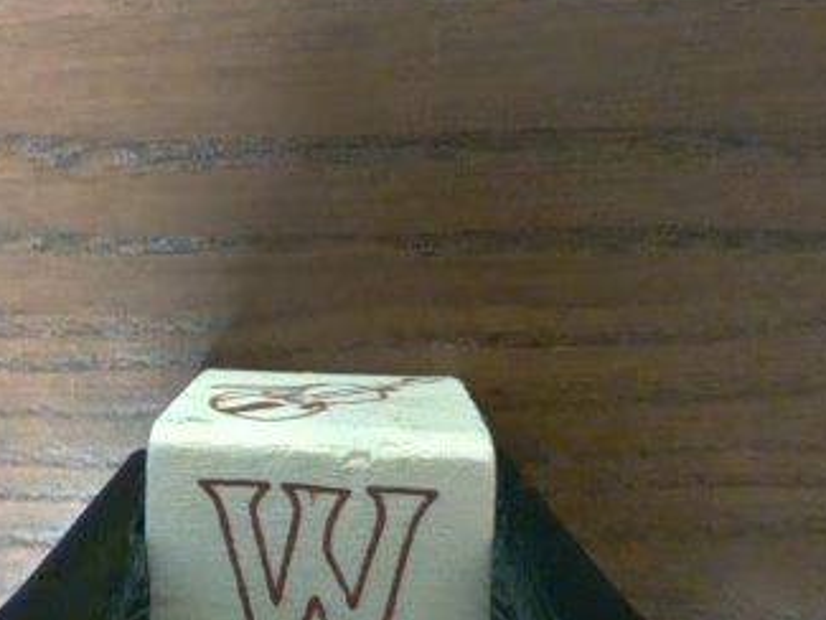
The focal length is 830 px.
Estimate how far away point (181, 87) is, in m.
0.107
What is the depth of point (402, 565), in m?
0.078
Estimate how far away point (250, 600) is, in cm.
7.9
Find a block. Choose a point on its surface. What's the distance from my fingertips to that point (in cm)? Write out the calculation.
Where the fingertips would meet: at (303, 525), depth ≈ 9.5 cm
Block: at (321, 471), depth ≈ 7.8 cm
Ahead = object depth − fingertip depth = 7.8 − 9.5 = -1.7 cm
Right of the fingertips ≈ 0.2 cm
Down from the fingertips ≈ -1.1 cm
Total distance = √(ahead² + right² + down²) = √((-1.7)² + 0.2² + (-1.1)²) = 2.0 cm
